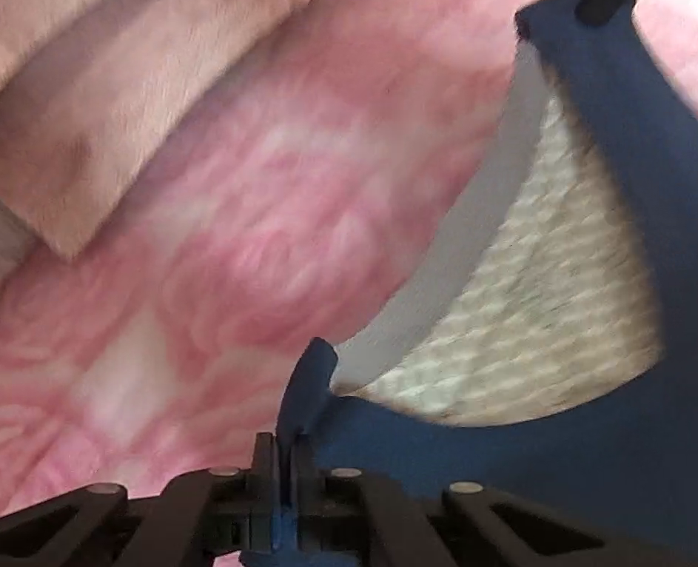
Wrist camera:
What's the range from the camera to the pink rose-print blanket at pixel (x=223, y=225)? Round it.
0.28 m
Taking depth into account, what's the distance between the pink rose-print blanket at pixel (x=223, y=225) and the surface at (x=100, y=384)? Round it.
0.10 m
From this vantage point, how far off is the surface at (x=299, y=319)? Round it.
0.24 m
